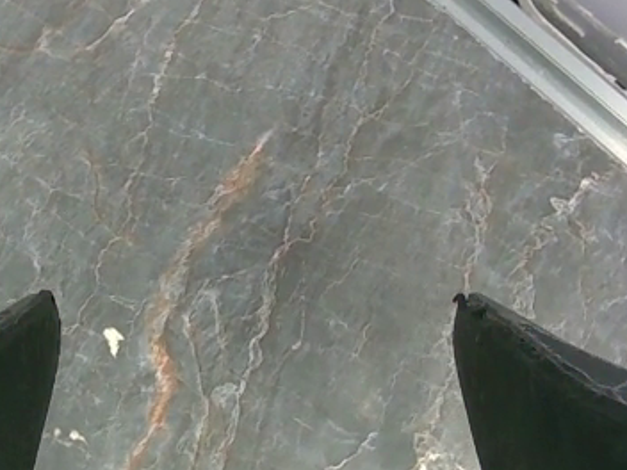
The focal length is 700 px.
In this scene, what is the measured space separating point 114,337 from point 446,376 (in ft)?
0.41

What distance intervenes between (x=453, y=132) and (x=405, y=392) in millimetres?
100

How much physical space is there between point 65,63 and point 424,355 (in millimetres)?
184

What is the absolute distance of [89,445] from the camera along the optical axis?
253 mm

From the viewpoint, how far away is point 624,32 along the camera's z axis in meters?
0.33

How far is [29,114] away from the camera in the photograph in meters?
0.28

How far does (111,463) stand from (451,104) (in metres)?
0.19

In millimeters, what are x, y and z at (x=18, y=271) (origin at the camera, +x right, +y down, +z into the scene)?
(-115, 14, 264)

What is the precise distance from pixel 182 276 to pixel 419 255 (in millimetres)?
90

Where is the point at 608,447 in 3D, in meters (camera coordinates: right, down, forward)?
(0.036, 0.026, 0.088)

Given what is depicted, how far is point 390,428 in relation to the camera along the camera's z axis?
25.4 cm

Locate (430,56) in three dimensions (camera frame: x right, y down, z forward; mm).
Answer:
(46, -70, 278)

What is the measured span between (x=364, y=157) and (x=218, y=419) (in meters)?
0.11

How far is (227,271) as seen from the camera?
26.4 cm

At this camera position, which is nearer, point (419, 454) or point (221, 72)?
point (419, 454)

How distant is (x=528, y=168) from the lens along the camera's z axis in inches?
10.62

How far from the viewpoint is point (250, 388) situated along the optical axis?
0.26 meters

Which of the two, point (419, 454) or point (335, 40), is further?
point (335, 40)

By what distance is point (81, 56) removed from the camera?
27.9 centimetres

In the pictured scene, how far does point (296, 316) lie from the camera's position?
26.1 centimetres
